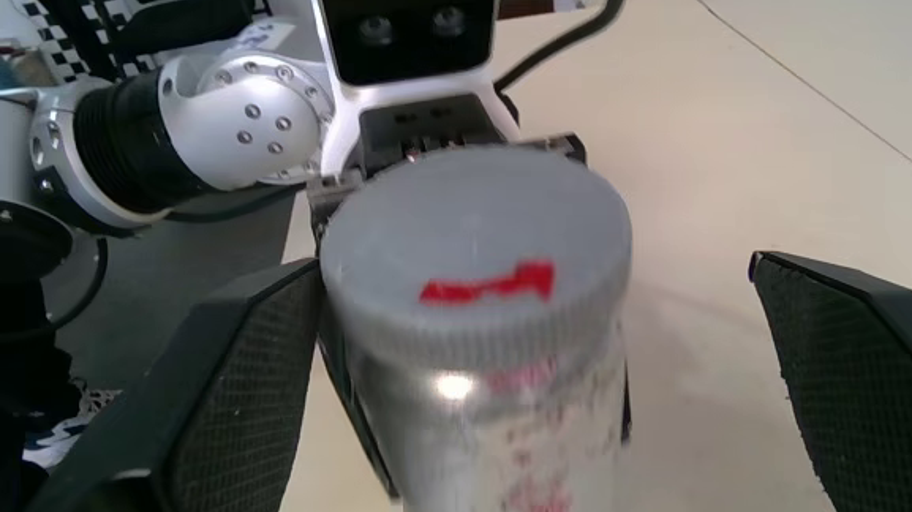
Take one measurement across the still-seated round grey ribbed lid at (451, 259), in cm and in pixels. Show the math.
Actual size: about 4.4 cm
Edge pixels: (321, 259), (629, 259)
Size in pixels = 629 - 321 = 308 px
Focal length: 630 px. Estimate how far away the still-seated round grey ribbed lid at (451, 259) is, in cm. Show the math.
Depth = focal length * actual size / size in pixels = 630 * 4.4 / 308 = 9.0 cm
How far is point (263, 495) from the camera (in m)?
0.073
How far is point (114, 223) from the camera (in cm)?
27.4
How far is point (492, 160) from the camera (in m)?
0.110
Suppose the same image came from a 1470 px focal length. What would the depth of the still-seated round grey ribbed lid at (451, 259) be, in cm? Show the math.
Depth = focal length * actual size / size in pixels = 1470 * 4.4 / 308 = 21.0 cm
